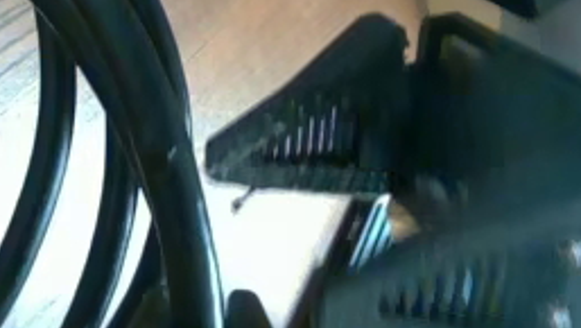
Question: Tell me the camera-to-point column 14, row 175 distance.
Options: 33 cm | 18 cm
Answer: 33 cm

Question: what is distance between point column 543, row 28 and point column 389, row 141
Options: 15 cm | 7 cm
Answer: 7 cm

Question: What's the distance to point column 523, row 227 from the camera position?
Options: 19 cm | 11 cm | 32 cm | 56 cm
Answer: 19 cm

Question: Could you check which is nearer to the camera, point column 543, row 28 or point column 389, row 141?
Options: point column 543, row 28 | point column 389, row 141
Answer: point column 543, row 28

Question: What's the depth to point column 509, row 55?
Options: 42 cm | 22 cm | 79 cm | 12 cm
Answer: 22 cm

